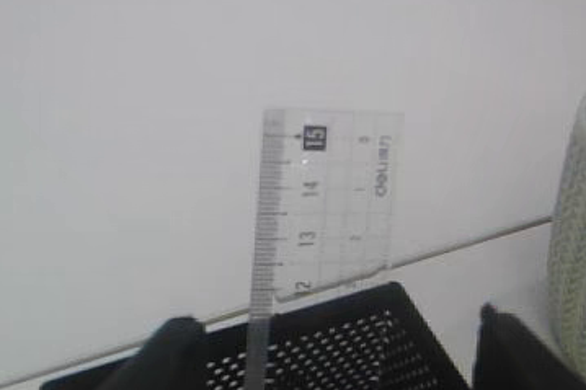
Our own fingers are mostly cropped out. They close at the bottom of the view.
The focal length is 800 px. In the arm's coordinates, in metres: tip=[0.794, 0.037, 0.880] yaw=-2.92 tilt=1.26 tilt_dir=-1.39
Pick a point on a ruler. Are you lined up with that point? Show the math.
Ruler: pixel (328, 162)
Going straight down, the gripper lands: below the picture
Gap right in the picture ≈ -0.002 m
Gap up in the picture ≈ 0.045 m
Picture right, in the arm's axes = (cos(yaw), sin(yaw)) = (cos(-2.92), sin(-2.92)) = (-0.976, -0.220)
Picture up, in the arm's axes = (-sin(yaw), cos(yaw)) = (0.220, -0.976)
Move = gap right × picture right + gap up × picture up = -0.002 × (-0.976, -0.220) + 0.045 × (0.220, -0.976) = (0.012, -0.043) m
Goal = tip + move = (0.794, 0.037) + (0.012, -0.043) = (0.806, -0.006) m
Length of the move = √(0.012² + (-0.043)²) = 0.045 m
Lined up (within 0.02 m)? 0.045 ≥ 0.02, so no
